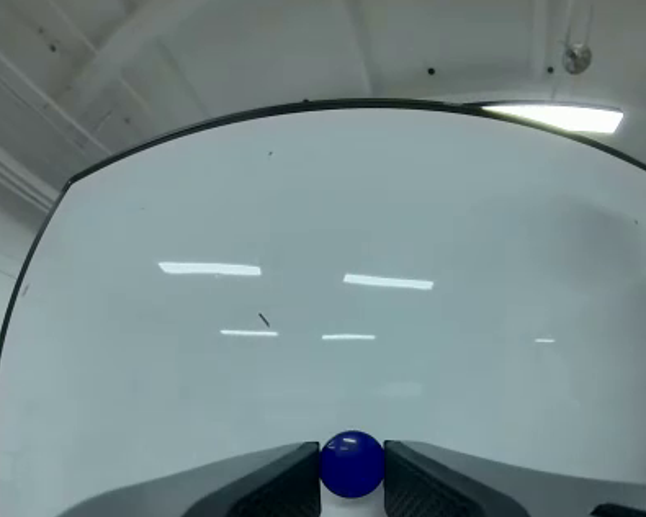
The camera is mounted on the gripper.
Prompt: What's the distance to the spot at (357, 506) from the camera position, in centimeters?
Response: 8.3

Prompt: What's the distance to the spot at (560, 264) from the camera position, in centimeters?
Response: 14.0

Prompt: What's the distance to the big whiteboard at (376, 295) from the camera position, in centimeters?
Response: 14.7

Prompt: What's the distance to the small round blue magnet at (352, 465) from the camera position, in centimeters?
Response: 8.2

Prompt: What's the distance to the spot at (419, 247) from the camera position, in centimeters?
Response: 16.1

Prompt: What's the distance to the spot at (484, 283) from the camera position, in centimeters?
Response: 14.0

